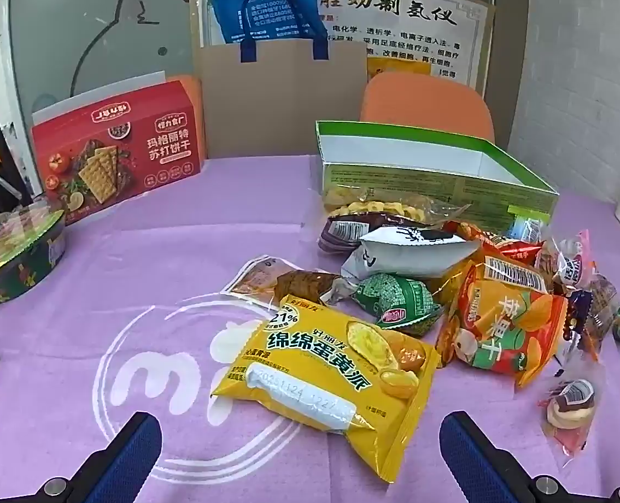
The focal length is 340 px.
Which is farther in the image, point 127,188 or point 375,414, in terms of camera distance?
point 127,188

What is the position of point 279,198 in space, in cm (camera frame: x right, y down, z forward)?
(-3.6, -6.4, 40.2)

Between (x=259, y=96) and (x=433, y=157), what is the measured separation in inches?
19.54

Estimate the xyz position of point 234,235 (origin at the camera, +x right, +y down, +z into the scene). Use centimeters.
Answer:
(-7.4, -1.7, 33.0)

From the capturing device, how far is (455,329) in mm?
197

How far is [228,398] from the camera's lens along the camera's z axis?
17.9 centimetres

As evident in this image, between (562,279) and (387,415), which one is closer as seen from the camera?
(387,415)

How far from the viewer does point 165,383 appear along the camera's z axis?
186 mm

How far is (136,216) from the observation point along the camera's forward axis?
1.237 ft

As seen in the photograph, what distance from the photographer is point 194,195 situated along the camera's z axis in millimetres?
415

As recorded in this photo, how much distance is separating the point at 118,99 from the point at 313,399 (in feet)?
1.514

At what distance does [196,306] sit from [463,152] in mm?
468

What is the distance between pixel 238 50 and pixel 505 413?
2.901ft

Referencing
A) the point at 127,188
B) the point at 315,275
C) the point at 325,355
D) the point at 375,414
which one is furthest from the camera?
the point at 127,188

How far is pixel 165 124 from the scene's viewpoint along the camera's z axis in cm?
41.9

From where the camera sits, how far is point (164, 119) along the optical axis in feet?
1.362

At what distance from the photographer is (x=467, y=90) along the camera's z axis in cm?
73.4

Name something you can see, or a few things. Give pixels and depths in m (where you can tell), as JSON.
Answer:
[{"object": "yellow egg-yolk pie bag", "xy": [327, 371], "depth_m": 0.160}, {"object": "orange apple-chip bag", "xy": [502, 327], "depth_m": 0.190}, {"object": "red cracker box", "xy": [120, 153], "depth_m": 0.392}, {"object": "noodle bowl", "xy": [13, 259]}, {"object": "open green box", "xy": [437, 180], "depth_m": 0.314}, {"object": "clear-wrapped pastry", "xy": [571, 409]}]
